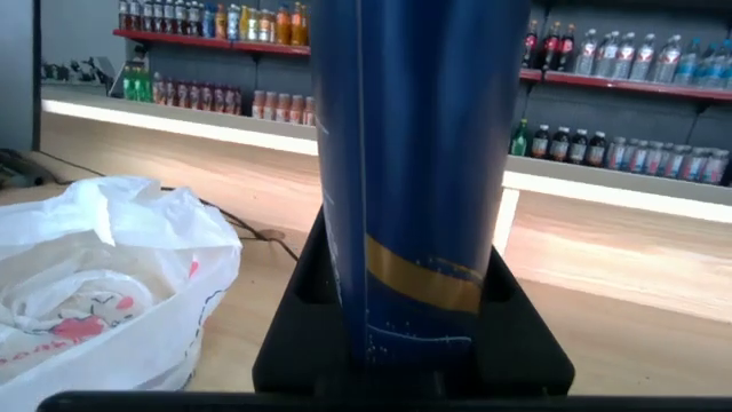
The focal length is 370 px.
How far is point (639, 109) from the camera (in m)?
1.774
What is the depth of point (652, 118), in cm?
177.5
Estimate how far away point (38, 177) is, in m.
0.632
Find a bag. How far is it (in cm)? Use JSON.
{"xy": [120, 253], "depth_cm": 33.5}
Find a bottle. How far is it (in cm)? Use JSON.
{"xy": [586, 57], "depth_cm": 163.9}
